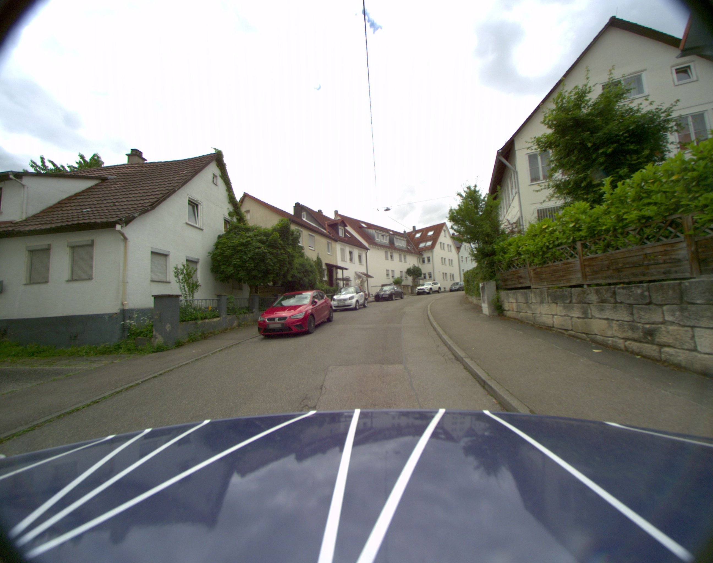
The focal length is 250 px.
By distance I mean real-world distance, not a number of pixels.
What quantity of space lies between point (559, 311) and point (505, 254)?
3086 mm

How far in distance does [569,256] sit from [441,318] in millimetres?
4738

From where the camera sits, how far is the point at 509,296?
750cm

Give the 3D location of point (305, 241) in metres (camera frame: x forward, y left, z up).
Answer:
(19.45, 4.08, 3.34)

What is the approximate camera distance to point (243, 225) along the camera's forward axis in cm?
1412

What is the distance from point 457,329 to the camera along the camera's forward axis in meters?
7.47

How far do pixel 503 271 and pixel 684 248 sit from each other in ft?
15.8

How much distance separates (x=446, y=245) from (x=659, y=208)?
4474 cm

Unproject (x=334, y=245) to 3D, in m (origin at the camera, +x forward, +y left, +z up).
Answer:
(23.94, 2.24, 3.67)

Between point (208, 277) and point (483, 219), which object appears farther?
point (208, 277)

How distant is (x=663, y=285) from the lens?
3.65 metres

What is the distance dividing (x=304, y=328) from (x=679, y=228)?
25.3ft

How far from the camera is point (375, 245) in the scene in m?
34.1

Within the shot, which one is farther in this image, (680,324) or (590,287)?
(590,287)

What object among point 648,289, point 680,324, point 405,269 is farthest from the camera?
point 405,269

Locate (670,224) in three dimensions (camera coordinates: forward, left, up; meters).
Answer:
(3.52, -4.39, 0.84)

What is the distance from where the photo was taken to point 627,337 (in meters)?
3.74

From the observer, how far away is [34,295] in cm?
790

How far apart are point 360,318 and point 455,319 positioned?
4226mm

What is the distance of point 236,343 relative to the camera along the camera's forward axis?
8.28 meters

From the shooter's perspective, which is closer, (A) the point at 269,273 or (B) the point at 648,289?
(B) the point at 648,289

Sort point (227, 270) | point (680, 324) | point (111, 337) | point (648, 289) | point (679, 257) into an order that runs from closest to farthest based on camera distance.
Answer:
point (680, 324), point (679, 257), point (648, 289), point (111, 337), point (227, 270)

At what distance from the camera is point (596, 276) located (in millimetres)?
4774
